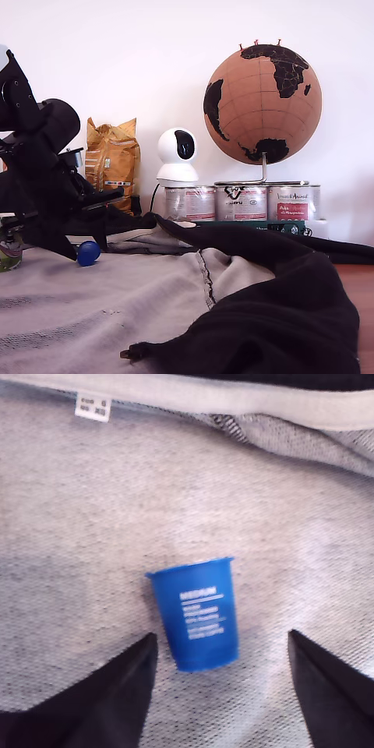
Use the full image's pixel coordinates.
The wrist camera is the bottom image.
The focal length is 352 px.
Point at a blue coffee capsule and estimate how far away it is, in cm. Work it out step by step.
Position in the image: (195, 615)
Edges: (189, 565), (208, 668)
Apparent span = sqrt((208 - 189)**2 + (668 - 565)**2) = 105 px
Real span ~ 3.7 cm
Distance = focal length * real span / apparent span = 352 * 3.7 / 105 = 12.4 cm
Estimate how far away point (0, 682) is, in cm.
12.2
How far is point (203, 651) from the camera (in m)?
0.120
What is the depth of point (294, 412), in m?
0.140
